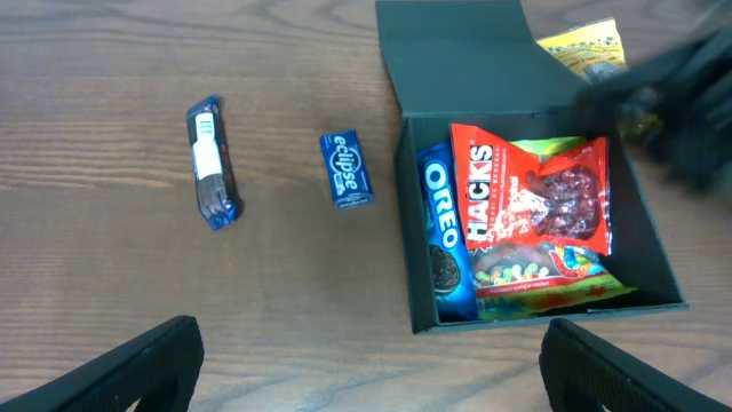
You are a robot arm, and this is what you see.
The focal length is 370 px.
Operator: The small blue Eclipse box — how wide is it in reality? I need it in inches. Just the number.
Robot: 1.5
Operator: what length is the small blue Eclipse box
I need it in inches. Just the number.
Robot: 3.1
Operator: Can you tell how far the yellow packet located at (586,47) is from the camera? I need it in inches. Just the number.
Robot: 17.7
